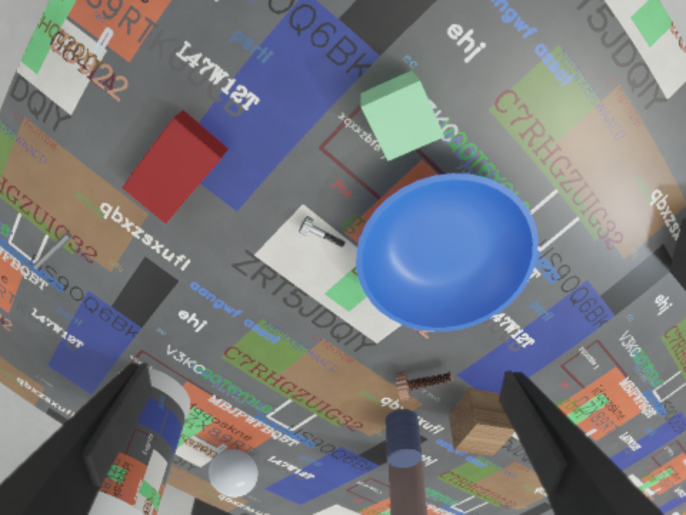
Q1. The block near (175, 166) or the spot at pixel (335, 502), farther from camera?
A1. the spot at pixel (335, 502)

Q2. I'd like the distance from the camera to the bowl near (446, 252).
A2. 24.1 cm

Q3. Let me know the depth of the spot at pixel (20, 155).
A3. 21.7 cm

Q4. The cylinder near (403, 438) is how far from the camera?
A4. 29.3 cm

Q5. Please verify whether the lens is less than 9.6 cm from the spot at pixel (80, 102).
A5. no

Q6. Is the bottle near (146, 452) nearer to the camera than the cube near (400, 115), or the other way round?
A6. the cube

